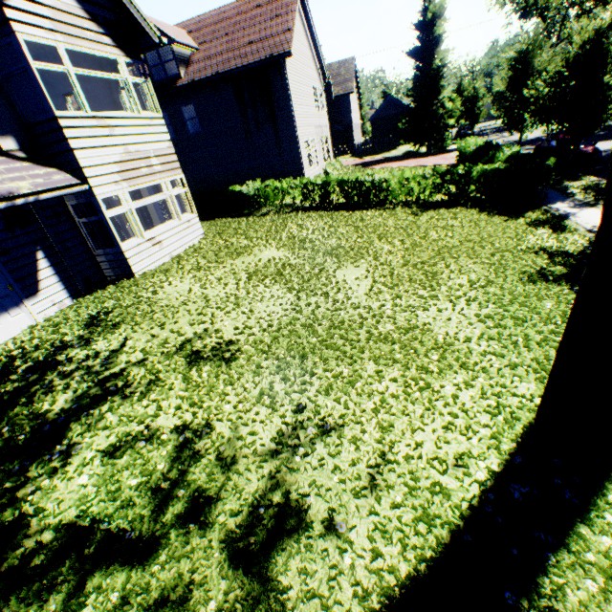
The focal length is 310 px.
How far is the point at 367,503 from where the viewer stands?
11.0 feet

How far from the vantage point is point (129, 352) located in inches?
242

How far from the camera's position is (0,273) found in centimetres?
728

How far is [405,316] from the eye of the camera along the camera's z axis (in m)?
6.54

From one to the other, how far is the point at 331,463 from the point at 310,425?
2.08 feet

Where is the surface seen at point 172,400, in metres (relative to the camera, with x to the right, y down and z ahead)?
(-2.14, 1.51, 4.90)

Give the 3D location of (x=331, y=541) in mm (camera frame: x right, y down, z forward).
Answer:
(252, 2349, 3049)

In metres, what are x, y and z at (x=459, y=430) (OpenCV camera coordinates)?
(2.03, 1.65, 4.05)

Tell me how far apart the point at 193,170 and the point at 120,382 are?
19.2 metres

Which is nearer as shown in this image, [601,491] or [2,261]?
[601,491]

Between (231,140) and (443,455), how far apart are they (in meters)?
20.7

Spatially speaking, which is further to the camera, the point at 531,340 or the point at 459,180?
the point at 459,180

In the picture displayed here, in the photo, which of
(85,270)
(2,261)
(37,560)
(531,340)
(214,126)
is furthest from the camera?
(214,126)

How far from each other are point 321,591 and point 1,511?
3810 mm

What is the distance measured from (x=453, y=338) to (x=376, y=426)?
8.58ft

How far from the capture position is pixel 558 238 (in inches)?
382

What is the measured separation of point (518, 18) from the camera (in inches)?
1852

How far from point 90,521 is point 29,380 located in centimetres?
369

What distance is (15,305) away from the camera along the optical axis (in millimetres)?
7539

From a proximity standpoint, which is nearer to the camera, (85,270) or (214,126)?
(85,270)

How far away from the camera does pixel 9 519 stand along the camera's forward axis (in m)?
3.46

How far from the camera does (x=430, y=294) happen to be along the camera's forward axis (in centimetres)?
719

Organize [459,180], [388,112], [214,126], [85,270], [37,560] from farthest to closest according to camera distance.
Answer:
[388,112], [214,126], [459,180], [85,270], [37,560]
